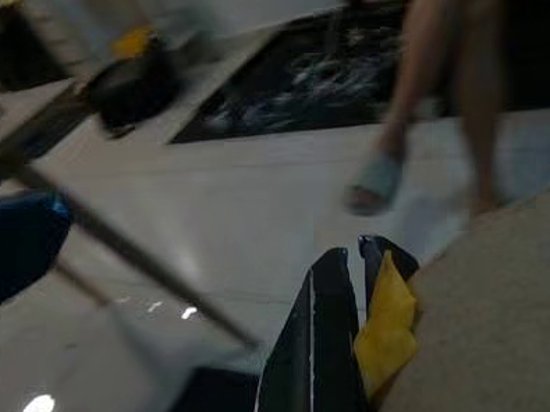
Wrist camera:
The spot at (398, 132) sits 1136 mm from the camera.
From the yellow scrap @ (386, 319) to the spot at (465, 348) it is 13 mm.
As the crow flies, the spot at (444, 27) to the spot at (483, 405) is 1048 mm.
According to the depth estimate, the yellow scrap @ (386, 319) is 72 mm from the camera.
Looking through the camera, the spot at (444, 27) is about 1003 mm away.
